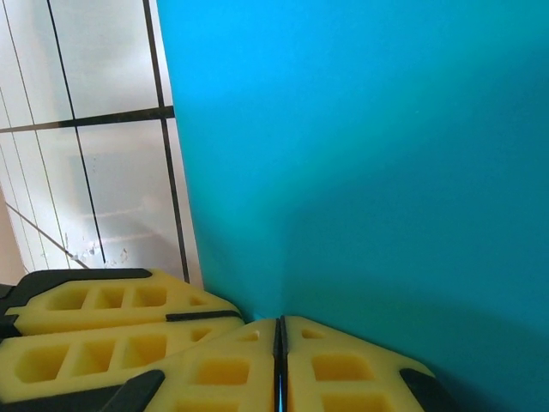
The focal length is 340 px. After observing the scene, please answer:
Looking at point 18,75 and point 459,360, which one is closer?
point 459,360

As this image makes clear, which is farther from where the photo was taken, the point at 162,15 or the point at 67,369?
the point at 162,15

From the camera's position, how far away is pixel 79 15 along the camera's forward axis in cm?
14.6

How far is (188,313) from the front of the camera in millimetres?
101

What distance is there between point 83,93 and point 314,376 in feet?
0.555

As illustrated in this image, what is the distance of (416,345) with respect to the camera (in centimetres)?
6.6

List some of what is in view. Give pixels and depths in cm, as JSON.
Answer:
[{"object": "paper", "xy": [369, 154], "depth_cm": 6.3}]

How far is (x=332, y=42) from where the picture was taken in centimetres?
6.3

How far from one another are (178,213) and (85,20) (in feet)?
0.312

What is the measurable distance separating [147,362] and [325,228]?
0.061m

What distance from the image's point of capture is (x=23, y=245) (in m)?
0.465

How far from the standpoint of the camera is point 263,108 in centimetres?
7.9

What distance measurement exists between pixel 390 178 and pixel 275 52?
1.45 inches

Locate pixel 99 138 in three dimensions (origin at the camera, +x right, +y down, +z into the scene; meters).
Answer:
(-0.085, -0.035, 0.164)

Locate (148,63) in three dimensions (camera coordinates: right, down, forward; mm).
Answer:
(-43, -50, 115)

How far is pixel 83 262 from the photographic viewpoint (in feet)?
0.801

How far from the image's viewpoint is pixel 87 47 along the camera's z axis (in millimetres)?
148

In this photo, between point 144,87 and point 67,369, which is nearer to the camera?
point 67,369
